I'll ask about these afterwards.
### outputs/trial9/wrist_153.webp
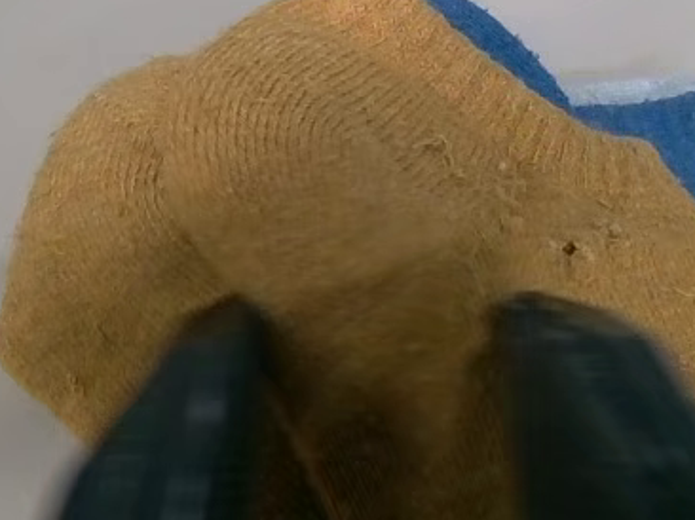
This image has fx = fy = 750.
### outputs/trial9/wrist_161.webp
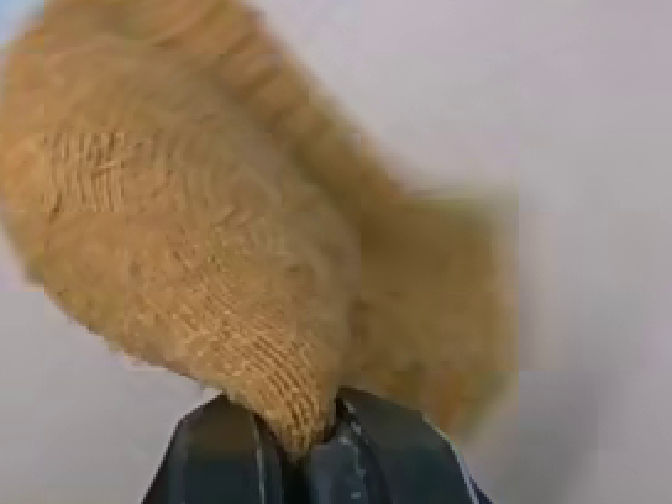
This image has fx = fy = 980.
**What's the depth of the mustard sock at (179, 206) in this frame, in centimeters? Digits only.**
9.7

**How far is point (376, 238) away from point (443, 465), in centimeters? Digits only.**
6.2

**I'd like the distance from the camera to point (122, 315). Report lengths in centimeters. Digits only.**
9.5

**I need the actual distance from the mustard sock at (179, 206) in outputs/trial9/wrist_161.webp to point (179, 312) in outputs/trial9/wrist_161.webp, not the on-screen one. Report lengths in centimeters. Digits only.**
1.2

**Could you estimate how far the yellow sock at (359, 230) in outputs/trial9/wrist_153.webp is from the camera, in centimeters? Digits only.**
9.3

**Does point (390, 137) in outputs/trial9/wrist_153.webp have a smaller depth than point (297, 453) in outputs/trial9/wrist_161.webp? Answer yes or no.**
No.

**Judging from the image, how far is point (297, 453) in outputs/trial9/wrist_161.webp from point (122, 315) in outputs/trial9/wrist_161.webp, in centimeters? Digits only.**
2.5

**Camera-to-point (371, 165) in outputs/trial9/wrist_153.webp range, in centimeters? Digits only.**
9.7

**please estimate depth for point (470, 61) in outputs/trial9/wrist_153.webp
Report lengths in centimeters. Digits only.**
11.8

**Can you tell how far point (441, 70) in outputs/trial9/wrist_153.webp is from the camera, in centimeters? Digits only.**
11.6

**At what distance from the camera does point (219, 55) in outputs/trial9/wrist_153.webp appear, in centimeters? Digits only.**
10.3

